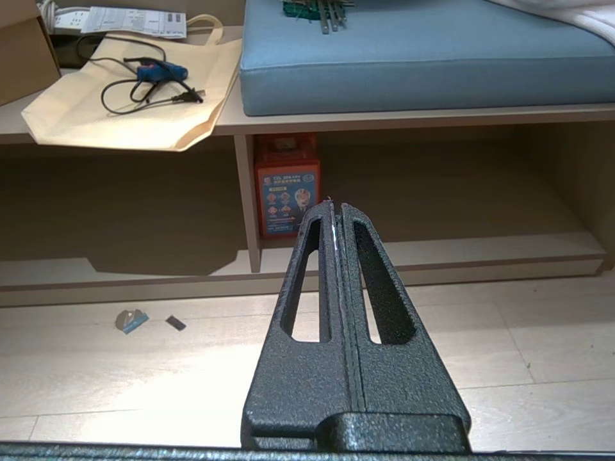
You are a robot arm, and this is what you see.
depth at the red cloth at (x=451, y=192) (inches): Not in frame
point (x=426, y=296) distance from viewpoint (inches): 36.8
